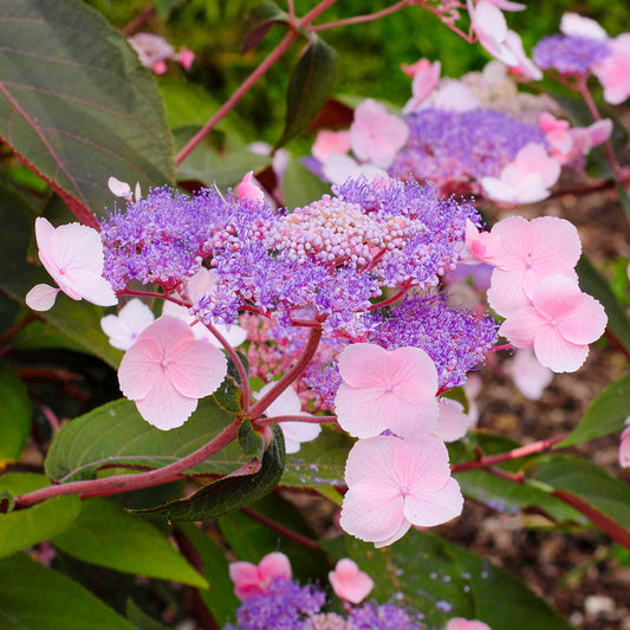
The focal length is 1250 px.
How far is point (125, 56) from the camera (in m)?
0.437
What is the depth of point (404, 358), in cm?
31.5
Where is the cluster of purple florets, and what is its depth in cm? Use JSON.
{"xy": [309, 611], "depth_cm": 43.3}
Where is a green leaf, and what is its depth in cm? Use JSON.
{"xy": [136, 441], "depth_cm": 40.4}
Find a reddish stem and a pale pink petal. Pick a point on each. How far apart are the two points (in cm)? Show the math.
Reddish stem: pixel (134, 479), depth ≈ 36.1 cm
Pale pink petal: pixel (434, 505), depth ≈ 32.0 cm
Gap in the image plane ≈ 8.2 cm
Depth gap = 36.1 - 32.0 = 4.1 cm
Straight-line distance = √(gap in the image plane² + depth gap²) = √(8.2² + 4.1²) = 9.2 cm
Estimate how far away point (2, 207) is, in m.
0.477
